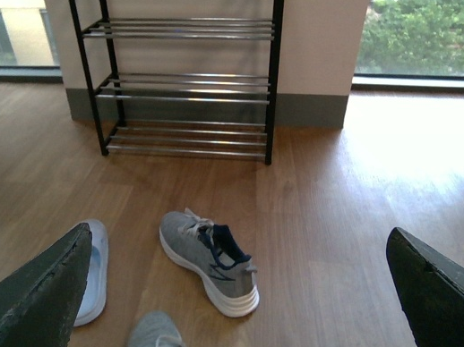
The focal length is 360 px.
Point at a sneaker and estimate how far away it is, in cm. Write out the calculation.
Position in the image: (199, 245)
Edges: (170, 212), (257, 304)
Size in the image = √((257 − 170)² + (304 − 212)²) = 127 px
Real size ≈ 24.2 cm
Distance = focal length × real size ÷ size in the image = 360 × 24.2 ÷ 127 = 68.6 cm
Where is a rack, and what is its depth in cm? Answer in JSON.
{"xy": [191, 139], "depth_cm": 114.4}
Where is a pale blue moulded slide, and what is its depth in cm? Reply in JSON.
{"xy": [91, 306], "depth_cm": 61.9}
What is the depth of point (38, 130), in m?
1.204
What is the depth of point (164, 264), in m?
0.731
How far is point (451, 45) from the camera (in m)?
1.475
